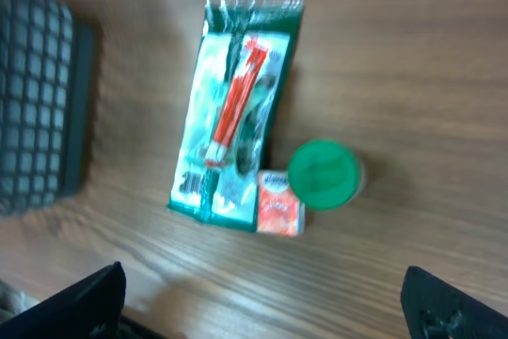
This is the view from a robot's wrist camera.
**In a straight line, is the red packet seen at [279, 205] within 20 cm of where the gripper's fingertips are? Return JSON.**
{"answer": false}

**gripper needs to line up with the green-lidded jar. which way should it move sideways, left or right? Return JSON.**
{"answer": "right"}

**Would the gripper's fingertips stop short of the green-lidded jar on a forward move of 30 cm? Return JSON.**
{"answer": false}

